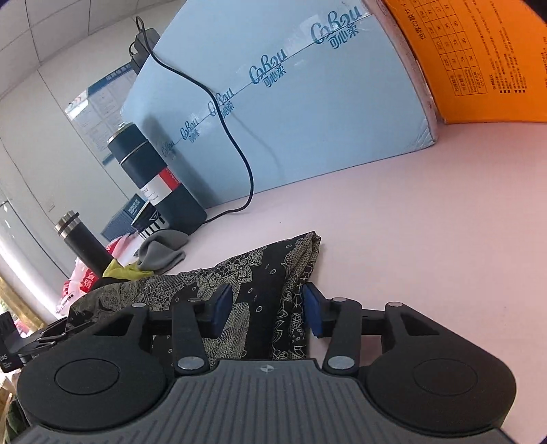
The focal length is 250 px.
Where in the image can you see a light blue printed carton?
[290,102]

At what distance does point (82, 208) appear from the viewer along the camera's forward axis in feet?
6.127

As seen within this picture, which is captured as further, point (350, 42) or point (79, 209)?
point (79, 209)

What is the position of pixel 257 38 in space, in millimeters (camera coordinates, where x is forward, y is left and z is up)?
(211, 8, 197)

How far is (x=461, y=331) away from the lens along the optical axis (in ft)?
0.281

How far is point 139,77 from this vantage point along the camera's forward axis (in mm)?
325

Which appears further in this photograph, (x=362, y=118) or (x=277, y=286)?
(x=362, y=118)

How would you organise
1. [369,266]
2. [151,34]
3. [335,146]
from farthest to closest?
[151,34] → [335,146] → [369,266]

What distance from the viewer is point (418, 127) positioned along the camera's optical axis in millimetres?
201

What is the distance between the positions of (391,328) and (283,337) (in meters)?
0.072

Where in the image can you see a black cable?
(239, 150)

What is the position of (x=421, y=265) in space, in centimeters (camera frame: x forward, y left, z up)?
(13.0, -9.3, -2.2)

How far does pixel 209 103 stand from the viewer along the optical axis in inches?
12.00

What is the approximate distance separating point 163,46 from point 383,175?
323 millimetres

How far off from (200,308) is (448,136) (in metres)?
0.272

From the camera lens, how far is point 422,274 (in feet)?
0.411

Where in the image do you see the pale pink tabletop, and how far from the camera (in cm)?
[427, 219], 15.2 cm

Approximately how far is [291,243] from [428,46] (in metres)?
0.245

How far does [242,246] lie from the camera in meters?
0.287

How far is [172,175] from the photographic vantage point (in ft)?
1.365
